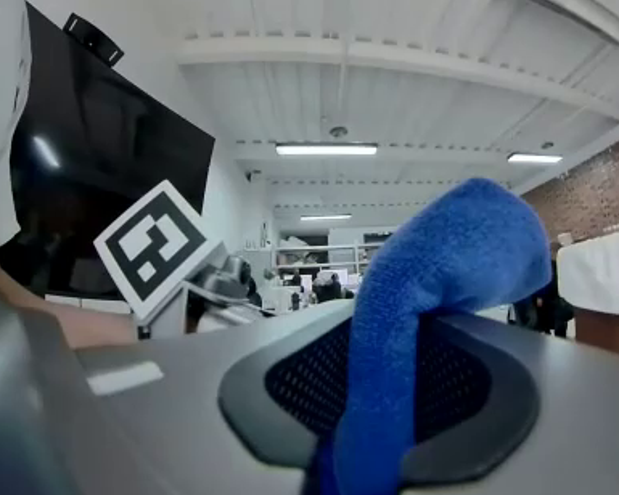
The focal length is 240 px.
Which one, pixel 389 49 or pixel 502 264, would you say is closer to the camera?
pixel 502 264

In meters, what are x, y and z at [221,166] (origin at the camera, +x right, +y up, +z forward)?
(-1.154, 0.967, 3.035)

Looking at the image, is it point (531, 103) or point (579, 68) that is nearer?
point (579, 68)

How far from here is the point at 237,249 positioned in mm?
3635

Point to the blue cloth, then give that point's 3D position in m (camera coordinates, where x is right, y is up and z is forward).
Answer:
[441,262], at (0.045, -0.007, 0.077)

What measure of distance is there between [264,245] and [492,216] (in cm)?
417.3

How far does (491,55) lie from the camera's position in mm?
1306

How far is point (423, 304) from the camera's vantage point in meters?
0.081

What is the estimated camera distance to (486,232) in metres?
0.075

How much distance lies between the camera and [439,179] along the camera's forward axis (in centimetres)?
386.5

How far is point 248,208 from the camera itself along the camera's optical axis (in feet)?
13.572

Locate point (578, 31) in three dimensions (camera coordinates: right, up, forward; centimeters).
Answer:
(220.7, 178.0, 67.5)

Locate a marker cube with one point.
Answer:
(156, 246)

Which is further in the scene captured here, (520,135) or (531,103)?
(520,135)

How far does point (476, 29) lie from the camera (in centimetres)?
110.8

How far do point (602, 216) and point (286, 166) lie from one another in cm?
521.4

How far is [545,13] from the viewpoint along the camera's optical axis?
0.702m

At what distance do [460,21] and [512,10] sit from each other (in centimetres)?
44.9

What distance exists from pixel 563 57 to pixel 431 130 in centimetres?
183.2
